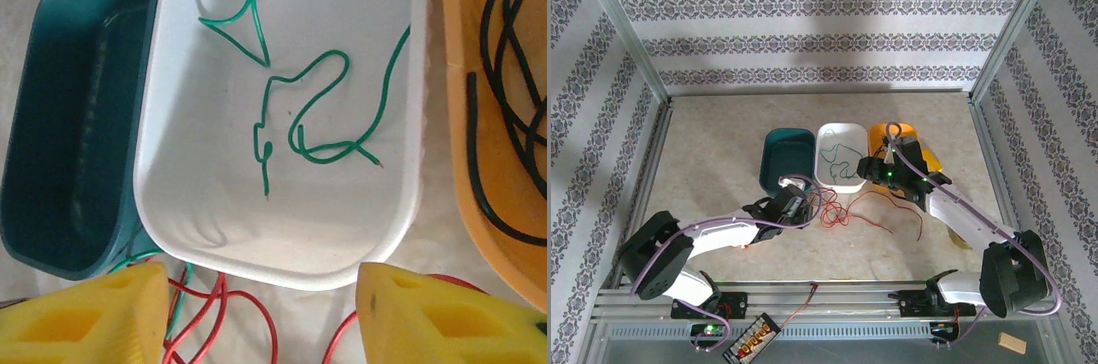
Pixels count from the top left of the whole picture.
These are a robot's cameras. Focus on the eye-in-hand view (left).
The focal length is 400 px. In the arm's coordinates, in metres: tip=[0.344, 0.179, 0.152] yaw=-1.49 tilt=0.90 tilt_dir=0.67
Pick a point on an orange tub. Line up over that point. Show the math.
Orange tub: pixel (453, 7)
Going straight down, the gripper lands at: (416, 256)
Offset right in the picture ≈ 0.040 m
Offset up in the picture ≈ 0.095 m
Picture right, in the arm's axes = (cos(yaw), sin(yaw)) = (cos(-1.49), sin(-1.49)) = (0.081, -0.997)
Picture up, in the arm's axes = (-sin(yaw), cos(yaw)) = (0.997, 0.081)
Move = offset right × picture right + offset up × picture up = 0.040 × (0.081, -0.997) + 0.095 × (0.997, 0.081) = (0.098, -0.032) m
New position = tip + move = (0.344, 0.179) + (0.098, -0.032) = (0.442, 0.147) m
Length of the move = √(0.098² + (-0.032)²) = 0.103 m
Lined up before the move (within 0.02 m)? 0.103 ≥ 0.02, so no
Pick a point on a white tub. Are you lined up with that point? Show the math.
White tub: pixel (270, 265)
Going straight down, the gripper lands at: (416, 256)
Offset right in the picture ≈ -0.051 m
Offset up in the picture ≈ -0.002 m
Picture right, in the arm's axes = (cos(yaw), sin(yaw)) = (cos(-1.49), sin(-1.49)) = (0.081, -0.997)
Picture up, in the arm's axes = (-sin(yaw), cos(yaw)) = (0.997, 0.081)
Move = offset right × picture right + offset up × picture up = -0.051 × (0.081, -0.997) + (-0.002) × (0.997, 0.081) = (-0.006, 0.051) m
New position = tip + move = (0.344, 0.179) + (-0.006, 0.051) = (0.338, 0.230) m
Length of the move = √((-0.006)² + 0.051²) = 0.051 m
Lined up (within 0.02 m)? 0.051 ≥ 0.02, so no
